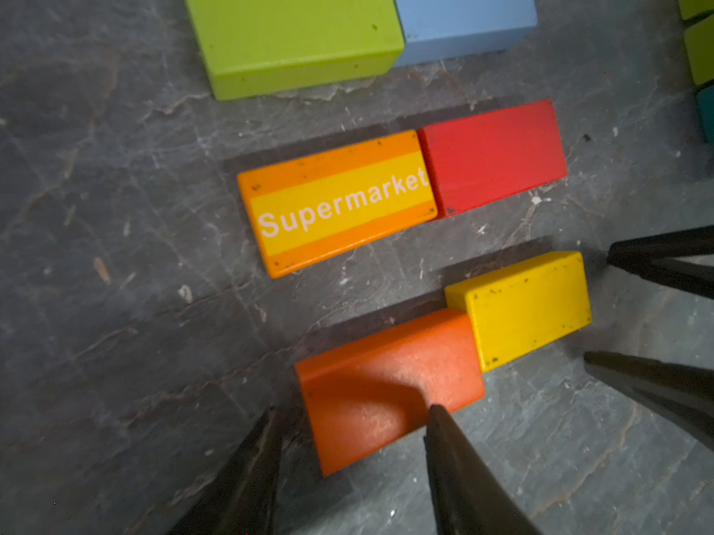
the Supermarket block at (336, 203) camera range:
8.8 cm
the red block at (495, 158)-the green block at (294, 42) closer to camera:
the green block
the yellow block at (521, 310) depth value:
11.3 cm
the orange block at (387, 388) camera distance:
9.5 cm
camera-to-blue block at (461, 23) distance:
10.1 cm
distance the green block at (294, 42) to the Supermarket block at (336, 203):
4.4 cm
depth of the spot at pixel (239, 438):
9.4 cm
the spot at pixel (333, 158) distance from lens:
8.7 cm
